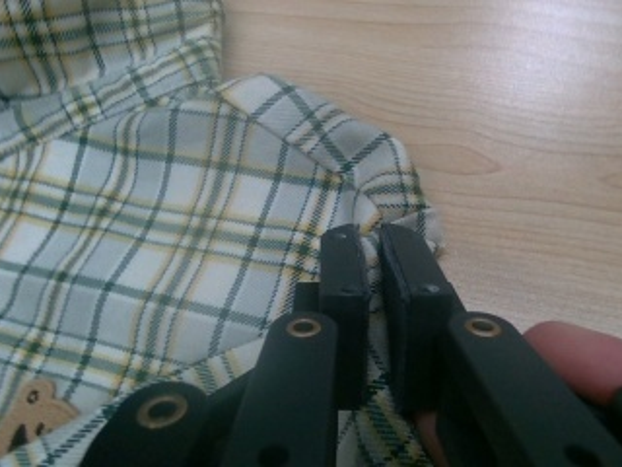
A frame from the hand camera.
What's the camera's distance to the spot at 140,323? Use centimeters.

Approx. 12.0 cm.

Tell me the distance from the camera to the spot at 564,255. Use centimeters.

Approx. 11.1 cm.

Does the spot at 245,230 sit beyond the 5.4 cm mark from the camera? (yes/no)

Yes.

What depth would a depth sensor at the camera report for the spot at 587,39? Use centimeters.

Approx. 14.5 cm.

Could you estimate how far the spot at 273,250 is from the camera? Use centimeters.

Approx. 12.5 cm.

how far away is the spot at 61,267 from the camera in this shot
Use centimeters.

Approx. 13.2 cm.

